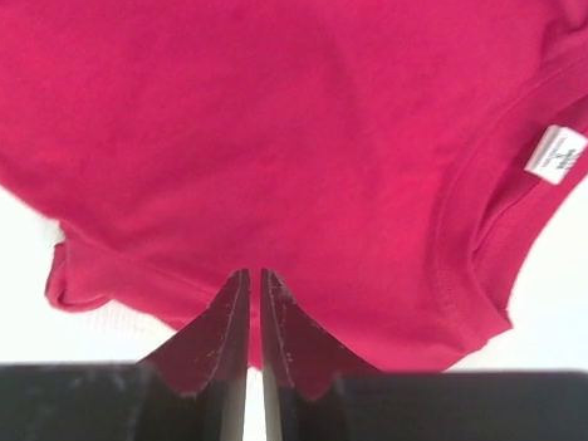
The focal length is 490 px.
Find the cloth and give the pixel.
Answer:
(256, 106)

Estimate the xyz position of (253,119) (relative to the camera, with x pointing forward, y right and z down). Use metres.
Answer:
(0.270, -0.023, -0.055)

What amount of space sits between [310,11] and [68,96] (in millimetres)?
139

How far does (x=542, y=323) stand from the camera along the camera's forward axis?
0.980 feet

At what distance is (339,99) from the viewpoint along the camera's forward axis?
27.0cm

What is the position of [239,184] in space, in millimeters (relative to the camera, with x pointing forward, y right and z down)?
(273, -31, -20)

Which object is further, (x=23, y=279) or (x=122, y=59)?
(x=23, y=279)

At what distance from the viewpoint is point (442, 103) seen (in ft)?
0.89

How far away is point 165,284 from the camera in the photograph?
10.37 inches

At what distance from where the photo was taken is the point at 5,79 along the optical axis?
0.842ft

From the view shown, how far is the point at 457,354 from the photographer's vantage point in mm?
279

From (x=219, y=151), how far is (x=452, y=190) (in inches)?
5.17

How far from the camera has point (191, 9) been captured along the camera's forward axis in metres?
0.26

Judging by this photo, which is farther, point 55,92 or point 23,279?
point 23,279

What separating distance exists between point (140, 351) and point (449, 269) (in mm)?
190

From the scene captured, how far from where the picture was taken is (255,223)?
0.28 meters
